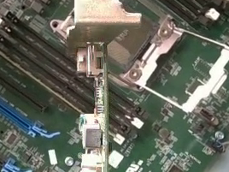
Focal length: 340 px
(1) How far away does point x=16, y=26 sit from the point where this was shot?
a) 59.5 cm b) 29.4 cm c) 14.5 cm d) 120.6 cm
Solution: b
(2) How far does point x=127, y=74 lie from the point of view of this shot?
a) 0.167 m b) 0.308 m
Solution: b
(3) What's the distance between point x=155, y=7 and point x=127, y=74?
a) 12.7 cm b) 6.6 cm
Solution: b
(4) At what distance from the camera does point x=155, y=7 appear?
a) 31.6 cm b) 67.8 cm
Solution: a
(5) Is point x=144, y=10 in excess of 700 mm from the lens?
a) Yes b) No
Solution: b
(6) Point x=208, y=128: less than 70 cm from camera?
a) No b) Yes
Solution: b
